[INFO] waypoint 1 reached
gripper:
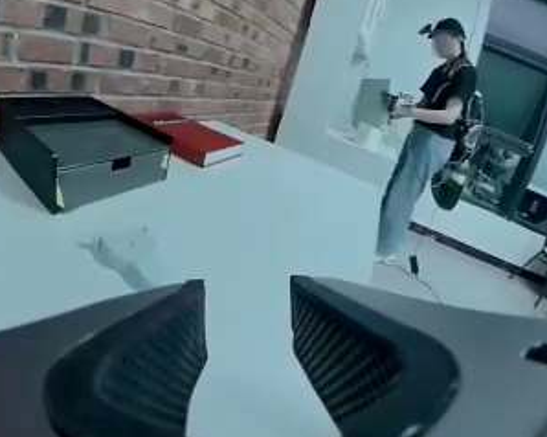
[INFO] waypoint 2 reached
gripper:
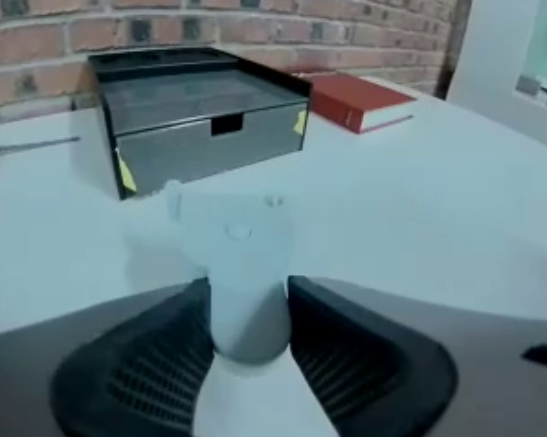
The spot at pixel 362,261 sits 20 cm from the camera.
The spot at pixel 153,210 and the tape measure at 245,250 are 13 cm apart.
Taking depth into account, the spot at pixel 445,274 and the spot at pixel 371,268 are 6 cm apart.
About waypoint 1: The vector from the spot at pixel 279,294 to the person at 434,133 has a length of 151 cm.
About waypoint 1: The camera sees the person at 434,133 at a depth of 142 cm.
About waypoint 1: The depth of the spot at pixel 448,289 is 185 cm.
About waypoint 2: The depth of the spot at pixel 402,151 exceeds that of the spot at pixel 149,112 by 14 cm.
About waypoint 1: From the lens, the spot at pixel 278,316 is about 30 cm away.
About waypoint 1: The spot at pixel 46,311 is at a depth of 20 cm.
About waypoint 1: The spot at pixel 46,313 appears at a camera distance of 19 cm.
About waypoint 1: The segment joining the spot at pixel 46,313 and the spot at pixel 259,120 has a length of 123 cm.
